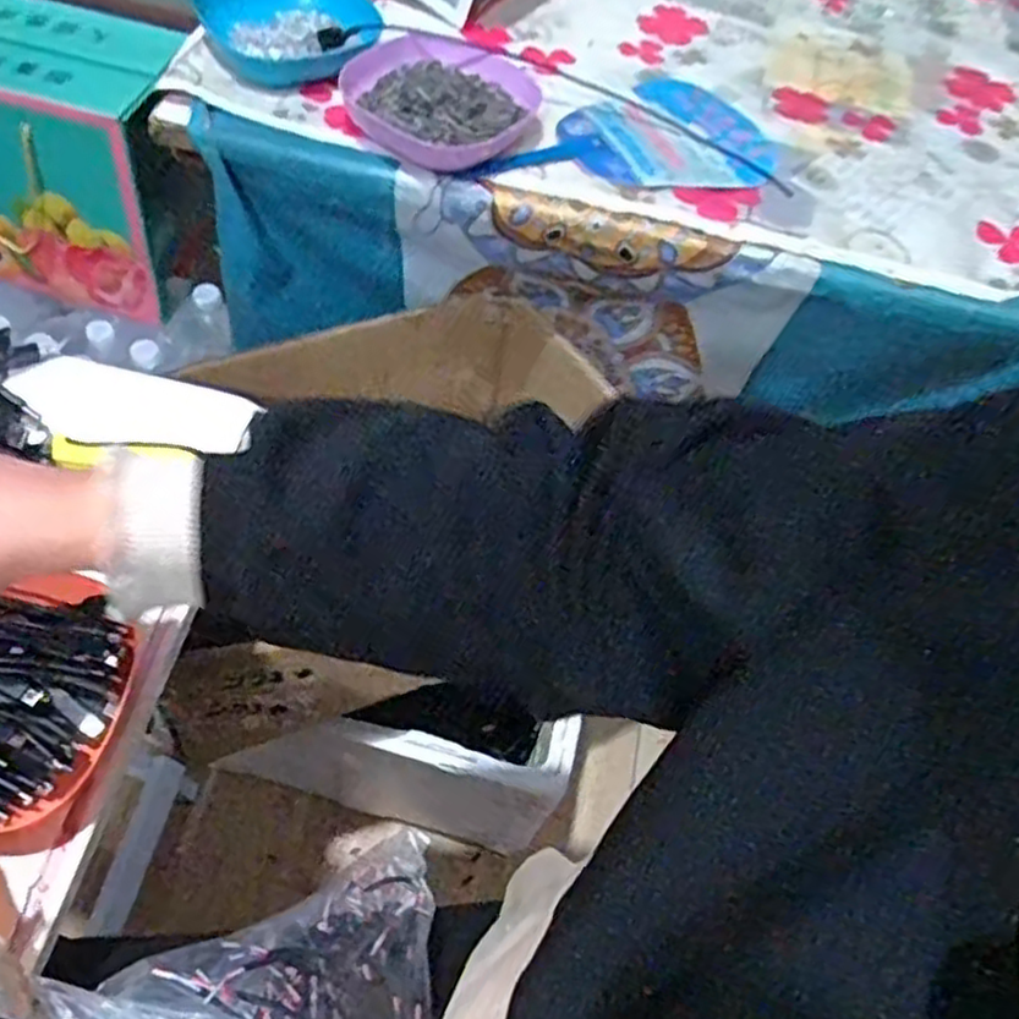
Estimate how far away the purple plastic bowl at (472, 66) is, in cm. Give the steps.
Edge pixels: (340, 71), (535, 135)
True span ≈ 16.3 cm
Span in the image = sqrt((535 - 340)^2 + (135 - 71)^2) = 205 px
Focal length ≈ 870 px
Depth = focal length * true span / span in the image = 870 * 16.3 / 205 = 69.2 cm
